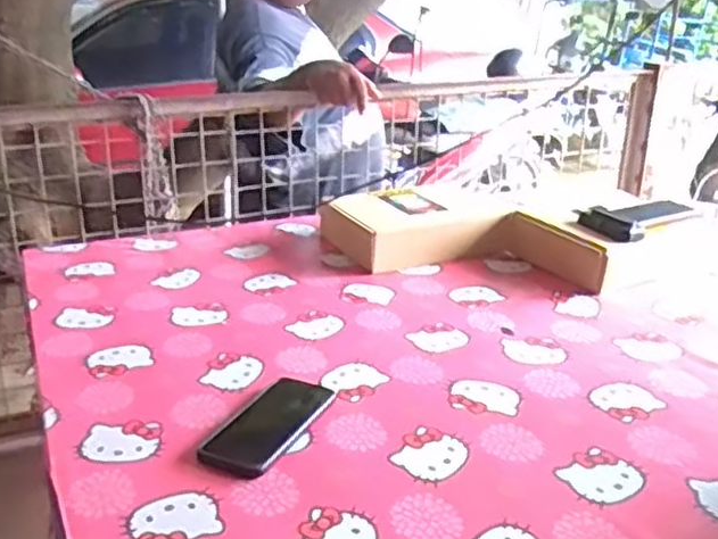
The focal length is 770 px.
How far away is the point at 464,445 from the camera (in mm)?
799

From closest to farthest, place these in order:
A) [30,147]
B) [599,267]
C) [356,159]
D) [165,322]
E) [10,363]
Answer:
1. [165,322]
2. [599,267]
3. [30,147]
4. [10,363]
5. [356,159]

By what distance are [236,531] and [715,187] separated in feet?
5.650

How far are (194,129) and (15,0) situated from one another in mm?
1419

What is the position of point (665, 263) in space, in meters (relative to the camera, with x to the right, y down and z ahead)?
(0.527, -0.011, 1.322)

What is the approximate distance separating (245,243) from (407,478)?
2.260 feet

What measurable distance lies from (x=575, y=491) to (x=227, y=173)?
962mm

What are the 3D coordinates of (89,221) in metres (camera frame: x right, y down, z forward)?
(-0.483, -0.087, 1.377)

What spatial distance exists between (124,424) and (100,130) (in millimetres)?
682

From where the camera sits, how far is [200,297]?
1.129m

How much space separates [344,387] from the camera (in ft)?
2.959

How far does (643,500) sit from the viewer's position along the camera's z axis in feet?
2.384

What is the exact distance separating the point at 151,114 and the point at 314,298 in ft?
1.542

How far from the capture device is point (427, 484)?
2.431ft

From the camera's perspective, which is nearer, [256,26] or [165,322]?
[165,322]

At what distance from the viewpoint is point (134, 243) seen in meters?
1.347

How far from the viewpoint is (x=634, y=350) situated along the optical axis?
1.003 metres

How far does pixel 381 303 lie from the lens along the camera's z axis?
1131 mm

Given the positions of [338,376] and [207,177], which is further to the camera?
[207,177]

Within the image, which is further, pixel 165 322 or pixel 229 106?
pixel 229 106

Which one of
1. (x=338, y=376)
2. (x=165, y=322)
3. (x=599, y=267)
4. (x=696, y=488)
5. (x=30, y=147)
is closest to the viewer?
(x=696, y=488)

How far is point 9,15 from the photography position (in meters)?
2.412

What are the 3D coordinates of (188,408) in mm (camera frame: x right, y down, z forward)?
(-189, 154, 853)
